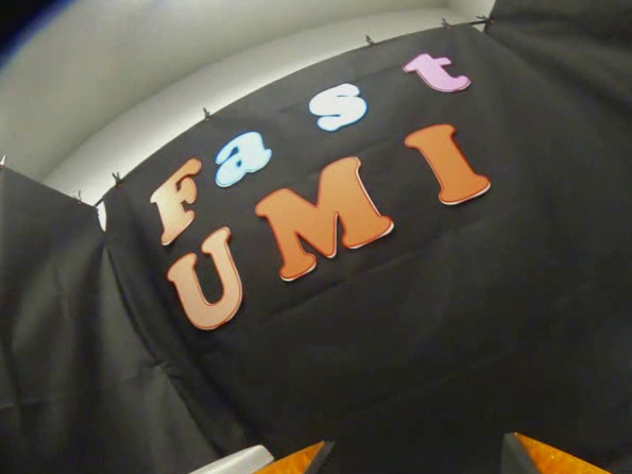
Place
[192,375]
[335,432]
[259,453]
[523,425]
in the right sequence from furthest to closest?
[192,375] → [335,432] → [523,425] → [259,453]

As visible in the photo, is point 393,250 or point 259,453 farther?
point 393,250

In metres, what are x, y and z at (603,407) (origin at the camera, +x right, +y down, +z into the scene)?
(0.841, 0.562, 0.648)

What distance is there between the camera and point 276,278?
1128mm

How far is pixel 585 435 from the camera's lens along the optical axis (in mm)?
639

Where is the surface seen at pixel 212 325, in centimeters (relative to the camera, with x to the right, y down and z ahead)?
(-37.6, 33.0, 115.7)

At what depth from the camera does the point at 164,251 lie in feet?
4.353

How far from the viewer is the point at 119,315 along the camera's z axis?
46.55 inches

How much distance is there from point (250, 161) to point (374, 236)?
60.2cm

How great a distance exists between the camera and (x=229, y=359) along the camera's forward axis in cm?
111.3

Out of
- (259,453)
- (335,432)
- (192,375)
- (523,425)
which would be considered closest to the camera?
(259,453)

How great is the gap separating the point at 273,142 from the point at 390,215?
0.575m

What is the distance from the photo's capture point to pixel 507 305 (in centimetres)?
87.4

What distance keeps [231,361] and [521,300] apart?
3.196 ft

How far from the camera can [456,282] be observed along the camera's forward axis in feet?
3.111

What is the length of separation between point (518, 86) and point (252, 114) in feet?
3.490

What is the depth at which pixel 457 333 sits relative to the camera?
0.899 m

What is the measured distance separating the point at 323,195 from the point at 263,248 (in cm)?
27.9

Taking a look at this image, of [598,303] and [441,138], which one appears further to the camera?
[441,138]

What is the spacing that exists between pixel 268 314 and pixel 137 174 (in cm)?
110.3

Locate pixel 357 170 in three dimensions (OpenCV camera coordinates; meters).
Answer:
(0.126, -0.255, 1.141)

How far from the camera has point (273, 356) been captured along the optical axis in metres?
1.061

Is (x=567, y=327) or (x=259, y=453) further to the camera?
(x=567, y=327)
